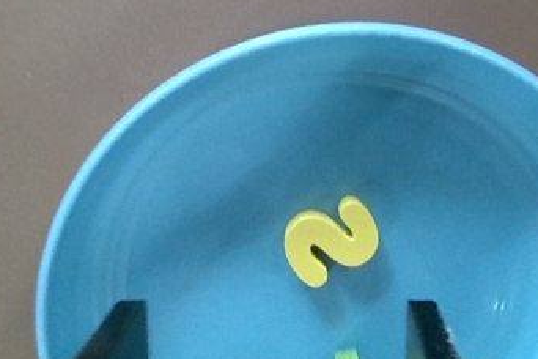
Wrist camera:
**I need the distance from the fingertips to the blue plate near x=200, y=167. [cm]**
5.8 cm

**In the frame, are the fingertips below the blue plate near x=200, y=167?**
yes

